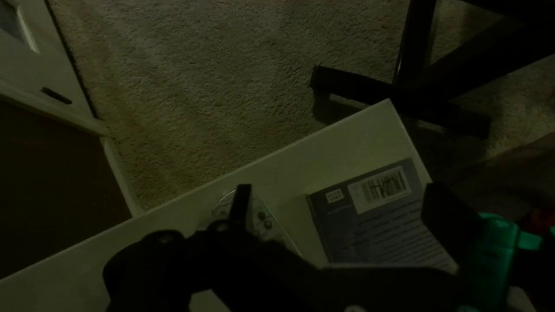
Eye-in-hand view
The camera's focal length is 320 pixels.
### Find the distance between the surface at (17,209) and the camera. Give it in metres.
0.482 metres

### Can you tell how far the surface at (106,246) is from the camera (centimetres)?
27.1 centimetres

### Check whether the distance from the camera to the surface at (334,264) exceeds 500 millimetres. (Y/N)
N

